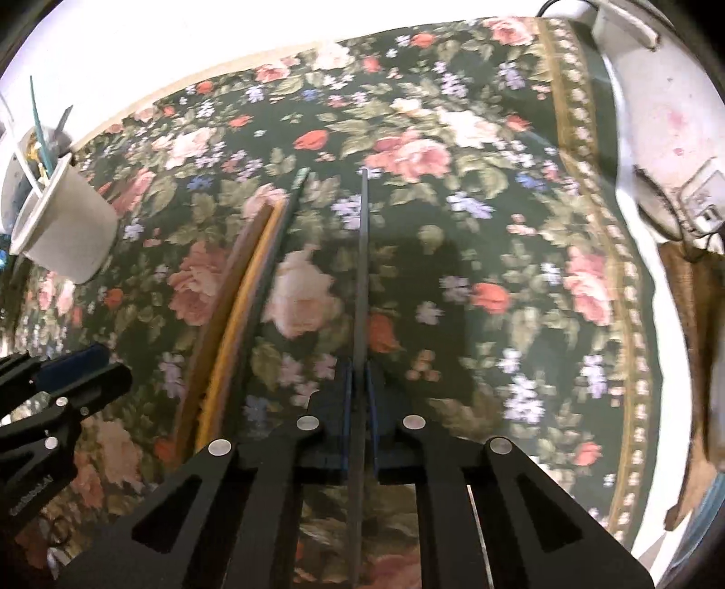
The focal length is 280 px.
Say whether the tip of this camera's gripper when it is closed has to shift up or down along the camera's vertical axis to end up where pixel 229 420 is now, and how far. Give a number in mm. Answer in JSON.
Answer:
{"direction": "down", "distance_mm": 30}

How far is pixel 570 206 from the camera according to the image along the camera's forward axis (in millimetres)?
160

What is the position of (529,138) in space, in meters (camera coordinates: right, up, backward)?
(0.160, 0.147, -0.187)

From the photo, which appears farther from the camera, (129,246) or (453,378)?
(129,246)

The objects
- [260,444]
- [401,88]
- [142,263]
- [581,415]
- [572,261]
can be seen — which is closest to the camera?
[260,444]

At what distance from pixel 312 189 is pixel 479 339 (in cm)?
13.6

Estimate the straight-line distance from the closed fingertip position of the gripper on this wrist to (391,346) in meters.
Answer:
0.02

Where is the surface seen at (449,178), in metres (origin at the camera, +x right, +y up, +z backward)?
(0.064, 0.081, -0.168)

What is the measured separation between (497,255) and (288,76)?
0.28 metres

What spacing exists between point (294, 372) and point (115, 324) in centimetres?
15.3

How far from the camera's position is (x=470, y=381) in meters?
0.12

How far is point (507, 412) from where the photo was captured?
12.1 centimetres

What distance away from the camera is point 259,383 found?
0.452 feet

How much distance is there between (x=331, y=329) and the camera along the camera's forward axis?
140mm

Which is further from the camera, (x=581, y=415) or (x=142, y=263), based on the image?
(x=142, y=263)

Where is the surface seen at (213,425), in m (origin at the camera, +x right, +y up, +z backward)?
(-0.078, -0.069, -0.129)

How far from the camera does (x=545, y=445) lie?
114mm

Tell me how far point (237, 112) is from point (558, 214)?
30.2 centimetres

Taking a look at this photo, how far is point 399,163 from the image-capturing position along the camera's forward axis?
0.17m

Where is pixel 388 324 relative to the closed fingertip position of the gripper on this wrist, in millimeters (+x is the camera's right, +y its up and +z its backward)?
(15, 25, -6)

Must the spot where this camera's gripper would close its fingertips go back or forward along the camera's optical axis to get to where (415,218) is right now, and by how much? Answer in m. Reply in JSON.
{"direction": "forward", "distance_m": 0.026}

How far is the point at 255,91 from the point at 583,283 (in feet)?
1.13

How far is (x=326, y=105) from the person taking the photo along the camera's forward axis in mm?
208

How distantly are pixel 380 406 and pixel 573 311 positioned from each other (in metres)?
0.14

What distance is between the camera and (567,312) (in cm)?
13.6

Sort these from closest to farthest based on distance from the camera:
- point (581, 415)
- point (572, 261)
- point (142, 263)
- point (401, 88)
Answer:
point (581, 415) < point (572, 261) < point (142, 263) < point (401, 88)

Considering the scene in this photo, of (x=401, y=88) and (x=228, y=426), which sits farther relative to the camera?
(x=401, y=88)
